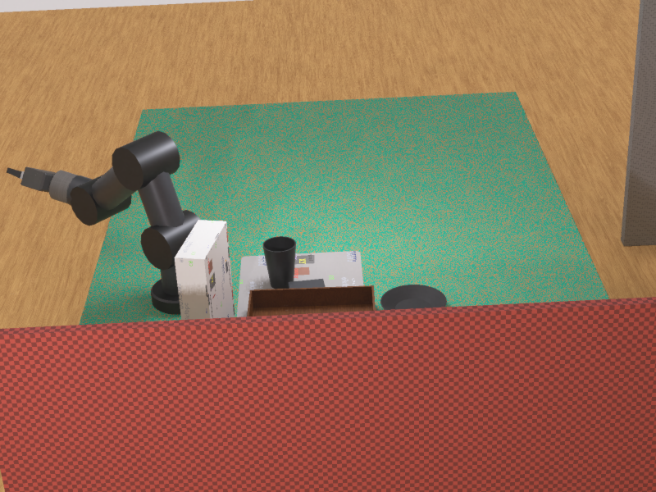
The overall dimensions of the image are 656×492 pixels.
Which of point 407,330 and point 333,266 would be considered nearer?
point 407,330

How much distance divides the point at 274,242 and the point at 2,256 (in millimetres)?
1820

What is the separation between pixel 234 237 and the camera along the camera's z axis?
2.972 metres

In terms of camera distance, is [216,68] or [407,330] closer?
[407,330]

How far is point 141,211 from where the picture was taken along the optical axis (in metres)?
3.118

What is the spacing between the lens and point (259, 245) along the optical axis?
9.609 feet

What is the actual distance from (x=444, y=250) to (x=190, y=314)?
697 mm

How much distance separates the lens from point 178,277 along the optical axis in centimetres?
242.8

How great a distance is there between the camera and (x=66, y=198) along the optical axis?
288.2 cm

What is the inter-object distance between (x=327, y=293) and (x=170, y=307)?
34.2cm

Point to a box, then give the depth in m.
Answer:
[205,273], 2.411 m

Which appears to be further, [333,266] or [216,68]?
[216,68]

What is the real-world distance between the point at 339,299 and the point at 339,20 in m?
4.027

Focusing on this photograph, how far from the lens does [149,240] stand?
261.0 cm

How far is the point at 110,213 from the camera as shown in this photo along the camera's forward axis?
9.406 ft

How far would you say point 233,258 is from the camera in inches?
113.21

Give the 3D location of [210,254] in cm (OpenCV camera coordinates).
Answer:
(-23.5, 1.7, 243.6)

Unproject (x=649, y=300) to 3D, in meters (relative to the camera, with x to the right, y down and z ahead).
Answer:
(0.501, 0.085, 1.895)

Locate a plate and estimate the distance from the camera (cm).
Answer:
(412, 298), 267.1 cm
